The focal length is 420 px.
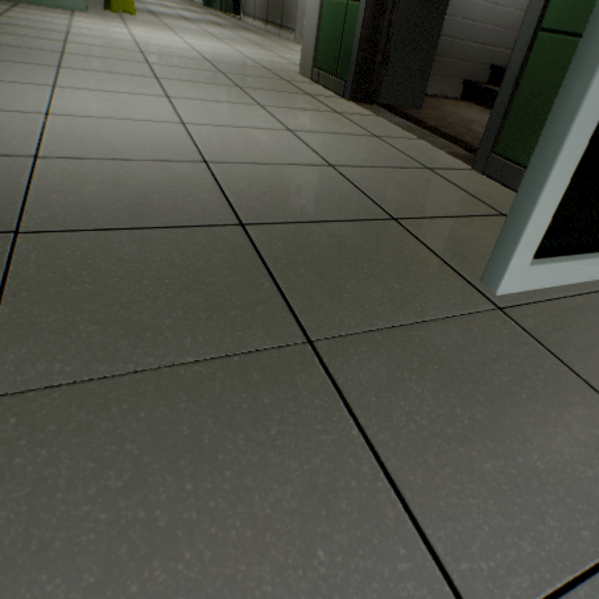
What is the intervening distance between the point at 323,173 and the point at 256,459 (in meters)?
1.26

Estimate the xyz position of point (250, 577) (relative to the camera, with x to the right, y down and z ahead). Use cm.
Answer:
(-5, 30, 48)

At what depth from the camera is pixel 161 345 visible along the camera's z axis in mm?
759

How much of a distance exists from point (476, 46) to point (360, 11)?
6.24ft

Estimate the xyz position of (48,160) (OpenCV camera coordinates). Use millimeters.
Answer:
(-754, -425, 1364)

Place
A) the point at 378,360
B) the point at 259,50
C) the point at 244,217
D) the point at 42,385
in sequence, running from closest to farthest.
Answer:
the point at 42,385
the point at 378,360
the point at 244,217
the point at 259,50

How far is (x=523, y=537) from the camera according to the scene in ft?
1.75

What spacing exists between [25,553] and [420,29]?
11.2 ft

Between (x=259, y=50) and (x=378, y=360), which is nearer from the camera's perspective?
(x=378, y=360)

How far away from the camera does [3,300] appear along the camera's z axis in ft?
2.66

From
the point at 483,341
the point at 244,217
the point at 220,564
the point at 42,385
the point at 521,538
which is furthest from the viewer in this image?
the point at 244,217

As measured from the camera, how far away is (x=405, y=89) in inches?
122

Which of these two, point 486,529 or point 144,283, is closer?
point 486,529

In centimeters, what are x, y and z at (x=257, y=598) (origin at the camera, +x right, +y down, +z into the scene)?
(-4, 32, 46)

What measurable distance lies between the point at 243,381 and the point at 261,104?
2.19 m

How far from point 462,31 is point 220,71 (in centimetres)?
237

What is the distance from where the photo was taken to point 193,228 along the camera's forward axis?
3.67 ft

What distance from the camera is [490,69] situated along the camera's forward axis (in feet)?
13.6

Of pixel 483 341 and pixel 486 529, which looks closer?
pixel 486 529

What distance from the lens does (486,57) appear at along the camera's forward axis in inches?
160

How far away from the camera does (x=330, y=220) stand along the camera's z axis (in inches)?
50.1

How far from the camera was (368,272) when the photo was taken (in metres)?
1.05

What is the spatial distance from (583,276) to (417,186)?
0.73 meters
